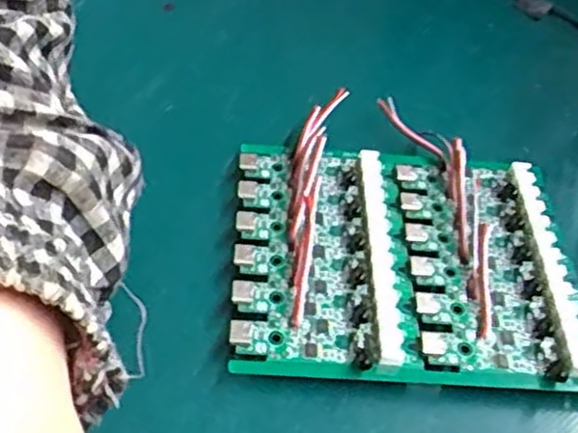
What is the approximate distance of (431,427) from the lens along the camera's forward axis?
0.778 feet

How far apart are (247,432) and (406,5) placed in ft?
0.947

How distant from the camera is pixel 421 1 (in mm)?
425

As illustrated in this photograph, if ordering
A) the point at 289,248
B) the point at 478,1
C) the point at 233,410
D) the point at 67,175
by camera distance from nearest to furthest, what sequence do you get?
the point at 67,175 → the point at 233,410 → the point at 289,248 → the point at 478,1

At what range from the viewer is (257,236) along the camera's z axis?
0.885 feet

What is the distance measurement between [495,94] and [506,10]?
0.185ft

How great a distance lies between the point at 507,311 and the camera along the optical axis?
258mm

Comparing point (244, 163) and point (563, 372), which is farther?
point (244, 163)

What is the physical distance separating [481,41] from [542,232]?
0.180 meters

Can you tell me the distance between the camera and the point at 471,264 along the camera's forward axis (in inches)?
10.52

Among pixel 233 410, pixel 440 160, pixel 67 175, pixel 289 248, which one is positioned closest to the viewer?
pixel 67 175

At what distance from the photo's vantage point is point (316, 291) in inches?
10.11

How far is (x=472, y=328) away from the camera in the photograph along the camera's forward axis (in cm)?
25.1

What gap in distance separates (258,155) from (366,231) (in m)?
0.057

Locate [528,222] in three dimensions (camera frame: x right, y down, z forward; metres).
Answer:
(0.091, 0.002, 0.281)

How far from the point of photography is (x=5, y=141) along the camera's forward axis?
0.183 m

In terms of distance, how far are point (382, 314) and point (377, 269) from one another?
0.064ft

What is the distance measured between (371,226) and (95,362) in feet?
0.412

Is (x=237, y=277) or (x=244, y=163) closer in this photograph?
(x=237, y=277)

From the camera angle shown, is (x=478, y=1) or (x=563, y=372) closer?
(x=563, y=372)

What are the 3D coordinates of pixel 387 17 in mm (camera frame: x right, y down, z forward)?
(59, -118, 437)

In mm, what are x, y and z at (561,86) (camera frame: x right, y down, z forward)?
(150, -72, 407)

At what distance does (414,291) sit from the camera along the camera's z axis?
0.847ft
